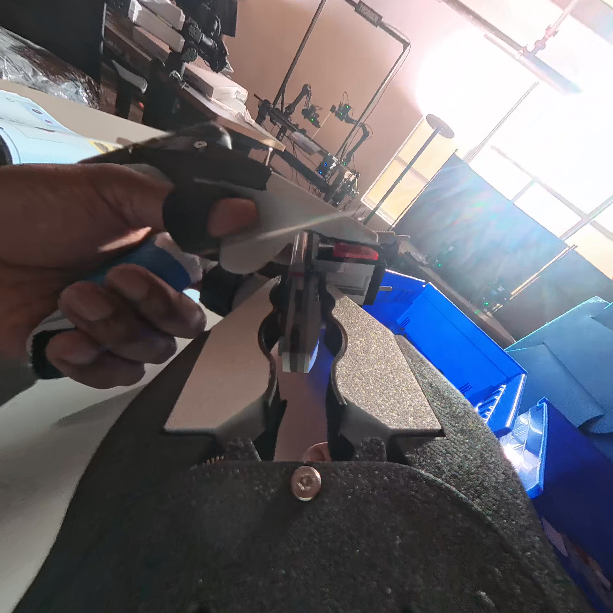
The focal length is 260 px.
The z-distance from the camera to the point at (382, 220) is 355 centimetres.
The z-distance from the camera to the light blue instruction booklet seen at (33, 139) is 24 centimetres.
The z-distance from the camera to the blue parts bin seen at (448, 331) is 48 centimetres.
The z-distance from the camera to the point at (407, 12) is 286 centimetres.
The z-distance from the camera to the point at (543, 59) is 260 centimetres.
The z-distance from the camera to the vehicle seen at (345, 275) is 14 centimetres.
